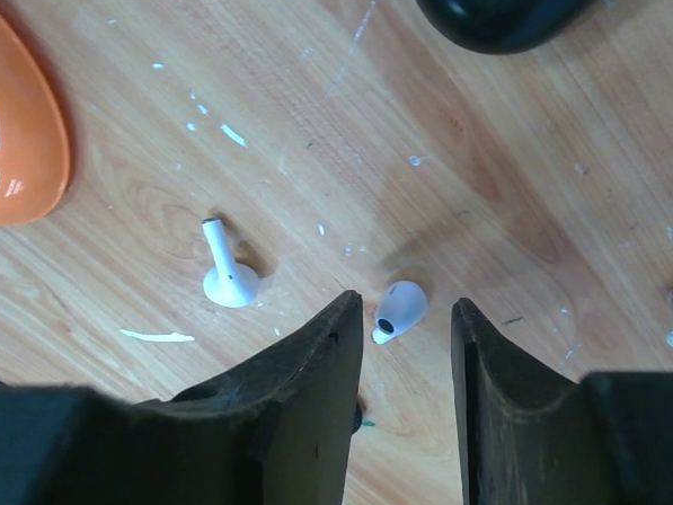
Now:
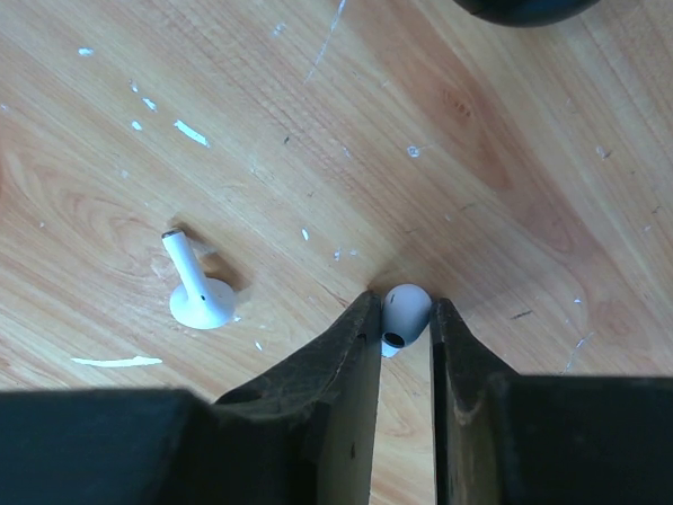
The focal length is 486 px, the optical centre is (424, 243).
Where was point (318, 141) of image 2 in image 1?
[335, 147]
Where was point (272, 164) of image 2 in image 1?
[296, 165]
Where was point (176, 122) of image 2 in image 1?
[222, 125]
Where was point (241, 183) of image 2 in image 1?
[271, 180]
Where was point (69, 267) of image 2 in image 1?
[127, 246]
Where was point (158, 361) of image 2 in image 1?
[191, 338]
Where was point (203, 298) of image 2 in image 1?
[231, 278]
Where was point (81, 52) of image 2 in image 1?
[155, 66]
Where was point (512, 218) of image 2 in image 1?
[501, 226]
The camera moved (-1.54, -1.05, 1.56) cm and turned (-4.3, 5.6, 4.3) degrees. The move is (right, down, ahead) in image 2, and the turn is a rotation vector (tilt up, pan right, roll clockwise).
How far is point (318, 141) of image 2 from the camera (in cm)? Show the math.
In image 1: (335, 147)
Lens distortion: small
With the camera's turn undone = (335, 147) rotated by (4.3, -5.6, -4.3) degrees = (274, 115)
Disparity in x = 274 - 318 = -44 px
Pixels from centre = 274 - 424 = -150 px
Depth = (focal length · move right - pixels from centre · move ahead) / disparity = (486 · (-1.54) - (-150) · 1.56) / (-44) = (-748.44 - (-234)) / (-44) = -514.44 / (-44) = 11.7 cm
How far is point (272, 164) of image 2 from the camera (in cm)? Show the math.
In image 1: (296, 165)
Lens distortion: small
With the camera's turn undone = (296, 165) rotated by (4.3, -5.6, -4.3) degrees = (234, 136)
Disparity in x = 234 - 272 = -38 px
Pixels from centre = 234 - 424 = -190 px
Depth = (focal length · move right - pixels from centre · move ahead) / disparity = (486 · (-1.54) - (-190) · 1.56) / (-38) = (-748.44 - (-296.4)) / (-38) = -452.04 / (-38) = 11.9 cm
